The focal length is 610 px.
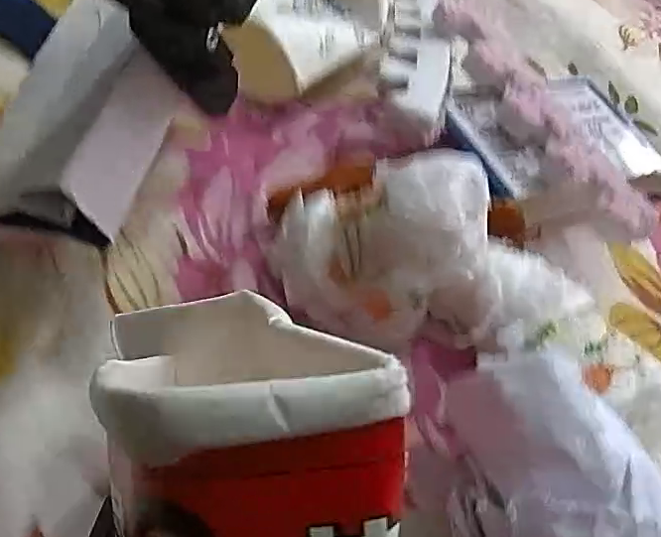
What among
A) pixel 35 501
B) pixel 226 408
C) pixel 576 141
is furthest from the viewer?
pixel 576 141

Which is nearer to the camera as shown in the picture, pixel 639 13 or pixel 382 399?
pixel 382 399

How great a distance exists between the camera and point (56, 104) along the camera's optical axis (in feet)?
0.509

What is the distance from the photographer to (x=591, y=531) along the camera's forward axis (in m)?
0.101

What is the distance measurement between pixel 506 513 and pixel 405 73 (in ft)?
0.501

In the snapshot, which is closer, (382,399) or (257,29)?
(382,399)

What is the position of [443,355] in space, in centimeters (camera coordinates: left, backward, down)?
(-3.3, -17.4, 2.4)

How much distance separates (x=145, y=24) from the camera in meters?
0.139

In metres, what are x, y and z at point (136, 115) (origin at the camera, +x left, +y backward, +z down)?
(0.051, -0.159, -0.043)

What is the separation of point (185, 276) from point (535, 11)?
251mm

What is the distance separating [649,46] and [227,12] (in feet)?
0.957

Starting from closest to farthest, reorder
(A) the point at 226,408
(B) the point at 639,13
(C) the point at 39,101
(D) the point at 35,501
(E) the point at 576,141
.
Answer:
(A) the point at 226,408
(D) the point at 35,501
(C) the point at 39,101
(E) the point at 576,141
(B) the point at 639,13

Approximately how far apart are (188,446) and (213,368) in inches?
1.16

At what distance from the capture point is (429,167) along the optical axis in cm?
15.4

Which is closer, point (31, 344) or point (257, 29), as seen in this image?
point (31, 344)

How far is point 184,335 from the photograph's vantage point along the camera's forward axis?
0.334ft

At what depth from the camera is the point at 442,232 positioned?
14.4cm

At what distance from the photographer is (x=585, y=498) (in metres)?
0.103

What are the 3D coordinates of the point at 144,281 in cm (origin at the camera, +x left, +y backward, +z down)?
(5.6, -18.1, 0.3)

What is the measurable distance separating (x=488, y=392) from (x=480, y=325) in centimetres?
3.7

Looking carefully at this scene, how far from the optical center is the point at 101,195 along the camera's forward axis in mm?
151

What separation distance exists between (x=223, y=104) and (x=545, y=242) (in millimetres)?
118

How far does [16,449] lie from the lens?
0.466 feet
